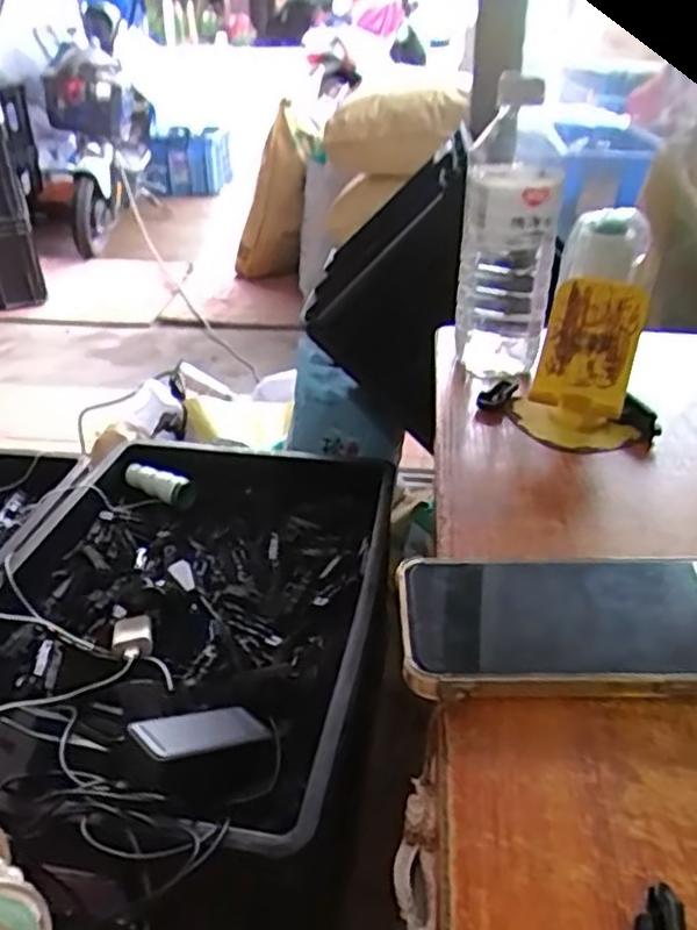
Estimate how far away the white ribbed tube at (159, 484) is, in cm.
103.2
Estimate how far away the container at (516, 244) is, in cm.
56.3
